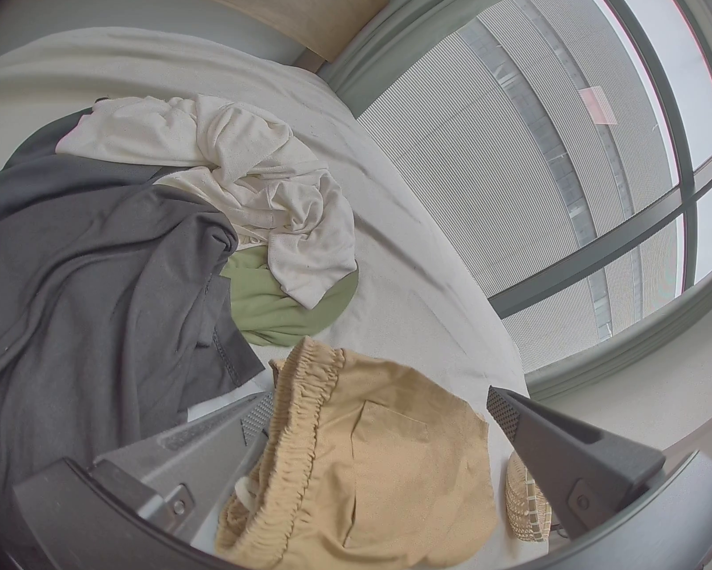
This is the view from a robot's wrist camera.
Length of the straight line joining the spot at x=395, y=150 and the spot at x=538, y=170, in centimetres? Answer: 73.1 centimetres
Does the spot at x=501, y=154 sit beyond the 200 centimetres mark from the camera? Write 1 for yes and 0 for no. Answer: 0
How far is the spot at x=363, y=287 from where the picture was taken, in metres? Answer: 0.334 metres
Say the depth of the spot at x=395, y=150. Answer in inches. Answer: 38.7 inches
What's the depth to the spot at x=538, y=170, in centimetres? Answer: 84.8 centimetres
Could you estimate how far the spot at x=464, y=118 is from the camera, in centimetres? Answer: 82.6 centimetres
